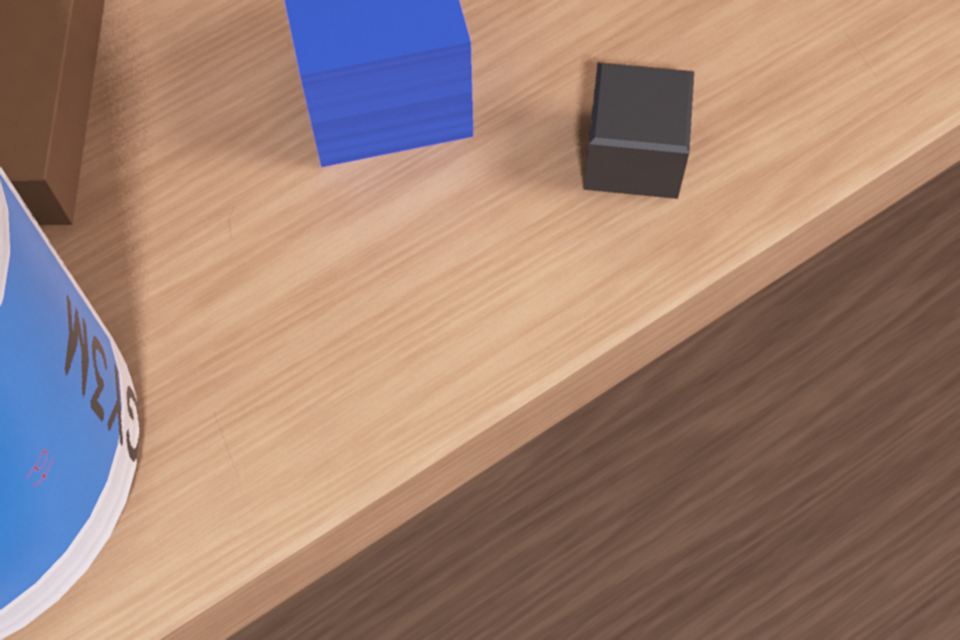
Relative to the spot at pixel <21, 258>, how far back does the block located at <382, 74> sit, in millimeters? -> 71 millimetres.
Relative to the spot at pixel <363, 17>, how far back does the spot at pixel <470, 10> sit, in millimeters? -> 45 millimetres.
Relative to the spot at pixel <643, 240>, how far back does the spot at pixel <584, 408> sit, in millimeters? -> 947 millimetres.
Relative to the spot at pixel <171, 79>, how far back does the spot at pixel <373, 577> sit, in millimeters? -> 862 millimetres.
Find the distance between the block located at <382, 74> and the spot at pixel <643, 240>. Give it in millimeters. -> 68 millimetres.
